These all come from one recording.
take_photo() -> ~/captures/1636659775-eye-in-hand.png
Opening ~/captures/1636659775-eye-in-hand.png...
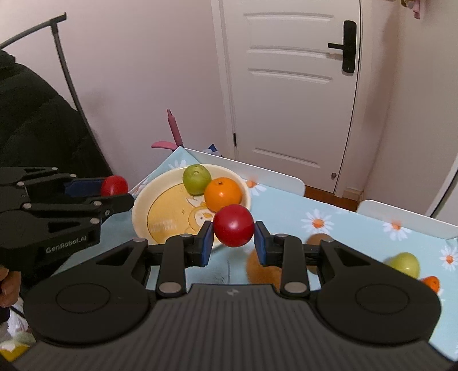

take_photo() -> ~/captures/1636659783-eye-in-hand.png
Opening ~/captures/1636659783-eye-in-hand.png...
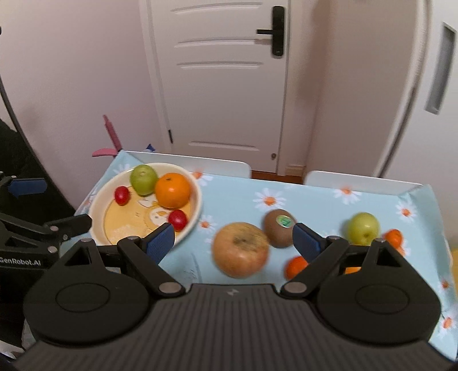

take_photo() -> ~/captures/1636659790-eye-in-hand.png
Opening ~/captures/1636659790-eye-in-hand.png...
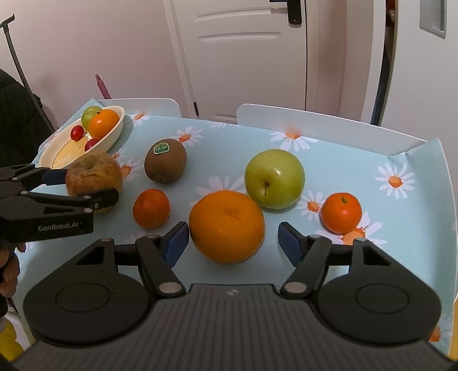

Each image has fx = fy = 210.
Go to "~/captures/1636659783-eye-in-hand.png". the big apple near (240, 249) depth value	23.2 cm
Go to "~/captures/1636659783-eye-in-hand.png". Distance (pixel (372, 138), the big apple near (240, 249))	43.2 cm
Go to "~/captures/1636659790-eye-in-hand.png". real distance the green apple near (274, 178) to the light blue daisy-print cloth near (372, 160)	15.3 cm
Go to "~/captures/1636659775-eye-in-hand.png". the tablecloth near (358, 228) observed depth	30.4 cm
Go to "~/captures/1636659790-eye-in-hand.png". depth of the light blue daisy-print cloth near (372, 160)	22.5 cm
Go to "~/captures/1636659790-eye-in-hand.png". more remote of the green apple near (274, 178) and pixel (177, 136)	pixel (177, 136)
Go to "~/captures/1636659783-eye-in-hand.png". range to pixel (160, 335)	3.7 cm
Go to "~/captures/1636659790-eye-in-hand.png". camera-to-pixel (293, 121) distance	26.5 cm
